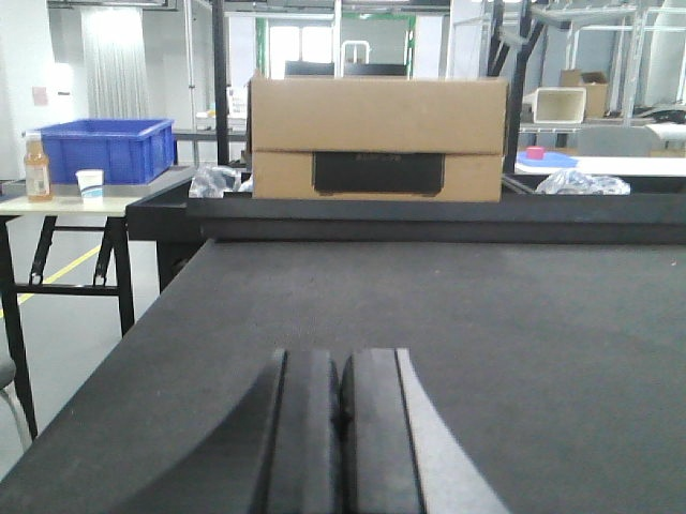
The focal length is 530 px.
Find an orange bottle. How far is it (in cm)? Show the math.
Position in the image: (38, 167)
Endpoints: (33, 132), (39, 200)
Apparent span = √((39 − 33)² + (200 − 132)²) = 68 px
True span ≈ 18.5 cm
Distance = focal length × true span ÷ apparent span = 530 × 18.5 ÷ 68 = 144.2 cm
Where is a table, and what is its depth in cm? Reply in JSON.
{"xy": [43, 207], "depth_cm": 132.3}
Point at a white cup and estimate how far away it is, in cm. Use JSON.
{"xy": [91, 185], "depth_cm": 133.6}
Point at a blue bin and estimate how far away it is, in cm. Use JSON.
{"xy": [105, 148], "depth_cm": 139.0}
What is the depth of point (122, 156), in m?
1.394
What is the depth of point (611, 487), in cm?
37.4
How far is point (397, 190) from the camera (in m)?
0.944
